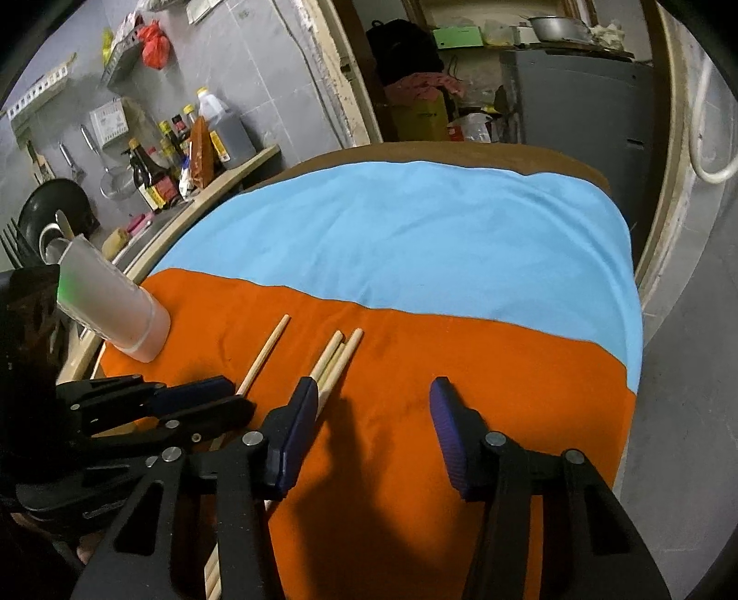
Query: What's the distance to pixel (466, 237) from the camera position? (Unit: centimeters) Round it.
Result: 17 centimetres
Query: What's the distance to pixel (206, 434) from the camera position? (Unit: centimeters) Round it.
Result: 12 centimetres
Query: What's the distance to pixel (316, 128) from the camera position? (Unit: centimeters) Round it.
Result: 55 centimetres
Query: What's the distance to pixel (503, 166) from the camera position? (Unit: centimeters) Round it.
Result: 20 centimetres
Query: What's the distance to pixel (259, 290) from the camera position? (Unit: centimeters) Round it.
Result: 20 centimetres
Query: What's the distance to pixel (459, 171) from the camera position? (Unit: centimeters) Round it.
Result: 20 centimetres
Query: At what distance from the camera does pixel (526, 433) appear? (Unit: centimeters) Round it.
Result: 10 centimetres
